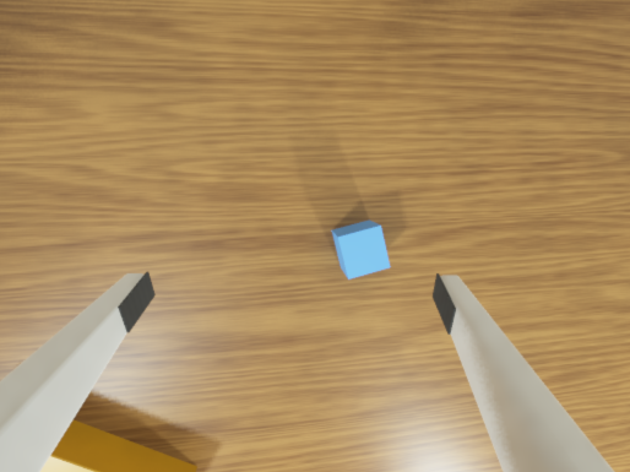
(1) So which is further, the spot at (457, 234) or the block at (360, 249)?
Solution: The spot at (457, 234)
(2) Estimate depth: the spot at (603, 325).
Solution: 322 millimetres
(3) How far off is the spot at (72, 305) from whoever took this picture?
Solution: 273 millimetres
(4) Between the block at (360, 249) and the spot at (603, 325), what's the distance?
Solution: 268 millimetres
